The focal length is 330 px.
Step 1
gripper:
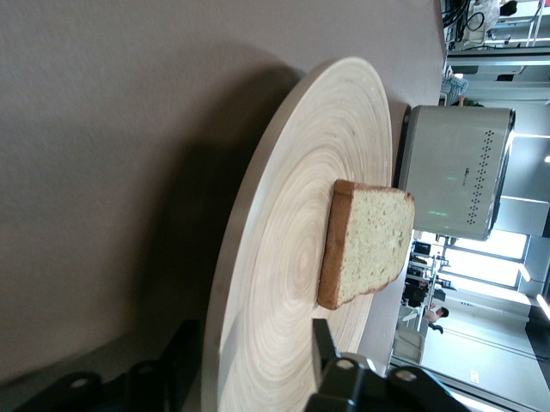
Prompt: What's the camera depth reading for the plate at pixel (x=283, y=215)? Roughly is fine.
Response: The plate at pixel (x=283, y=215) appears at a camera distance of 0.22m.

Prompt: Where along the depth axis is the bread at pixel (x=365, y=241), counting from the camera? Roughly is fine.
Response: Along the camera's viewing axis, the bread at pixel (x=365, y=241) is 0.31m out.

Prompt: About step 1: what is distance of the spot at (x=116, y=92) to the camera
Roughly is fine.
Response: The scene depth at the spot at (x=116, y=92) is 0.12m.

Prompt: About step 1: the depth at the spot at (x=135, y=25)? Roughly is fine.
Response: The distance between the lens and the spot at (x=135, y=25) is 0.12m.

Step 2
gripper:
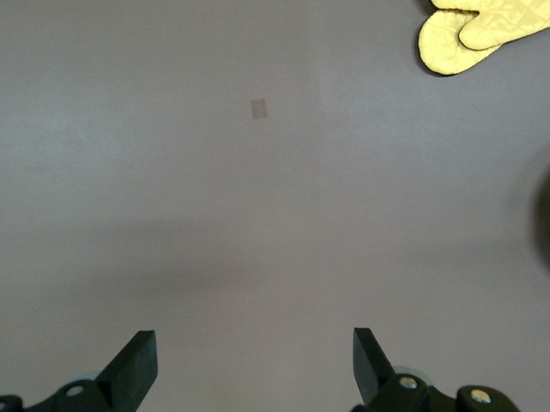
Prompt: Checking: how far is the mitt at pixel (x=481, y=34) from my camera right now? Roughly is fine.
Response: The range from the camera to the mitt at pixel (x=481, y=34) is 0.51m.

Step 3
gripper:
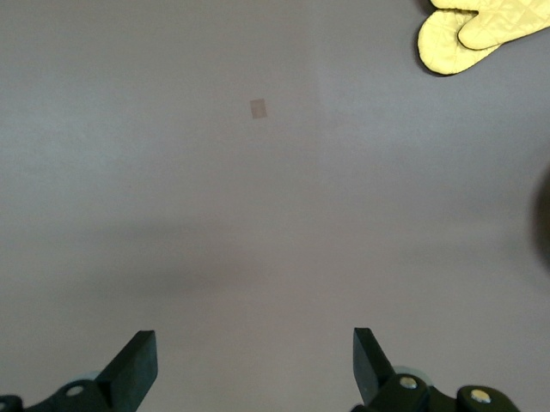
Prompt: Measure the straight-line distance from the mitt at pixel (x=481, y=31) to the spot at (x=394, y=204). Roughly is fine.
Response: Between the mitt at pixel (x=481, y=31) and the spot at (x=394, y=204), the distance is 0.30m.

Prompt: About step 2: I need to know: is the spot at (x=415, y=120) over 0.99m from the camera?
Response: No.

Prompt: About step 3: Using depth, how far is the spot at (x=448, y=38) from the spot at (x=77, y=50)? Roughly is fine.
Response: The distance of the spot at (x=448, y=38) from the spot at (x=77, y=50) is about 0.59m.

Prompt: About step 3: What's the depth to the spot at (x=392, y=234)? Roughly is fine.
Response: The spot at (x=392, y=234) has a depth from the camera of 0.57m.

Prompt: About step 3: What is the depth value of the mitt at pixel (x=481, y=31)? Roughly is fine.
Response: The depth of the mitt at pixel (x=481, y=31) is 0.51m.

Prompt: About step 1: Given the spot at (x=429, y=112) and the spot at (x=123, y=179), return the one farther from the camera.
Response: Measured from the camera, the farther of the spot at (x=429, y=112) and the spot at (x=123, y=179) is the spot at (x=429, y=112).

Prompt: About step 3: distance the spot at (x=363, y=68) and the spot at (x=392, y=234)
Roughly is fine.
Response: The distance of the spot at (x=363, y=68) from the spot at (x=392, y=234) is about 0.28m.

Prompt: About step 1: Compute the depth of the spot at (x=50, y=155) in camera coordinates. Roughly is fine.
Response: The distance between the lens and the spot at (x=50, y=155) is 0.10m.

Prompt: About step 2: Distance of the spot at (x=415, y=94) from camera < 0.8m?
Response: Yes.

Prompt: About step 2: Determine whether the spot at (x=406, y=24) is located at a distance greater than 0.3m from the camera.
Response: Yes.

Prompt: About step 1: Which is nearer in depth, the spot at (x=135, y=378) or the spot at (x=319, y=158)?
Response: Of the spot at (x=135, y=378) and the spot at (x=319, y=158), the camera is closer to the spot at (x=135, y=378).

